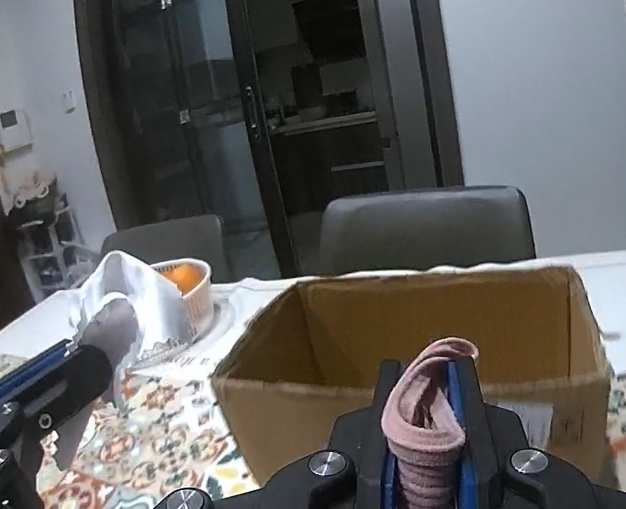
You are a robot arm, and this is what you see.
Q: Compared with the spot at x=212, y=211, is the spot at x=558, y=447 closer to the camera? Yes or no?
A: Yes.
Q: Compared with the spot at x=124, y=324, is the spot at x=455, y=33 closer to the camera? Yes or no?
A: No.
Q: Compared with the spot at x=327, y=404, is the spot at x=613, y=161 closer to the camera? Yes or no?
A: No.
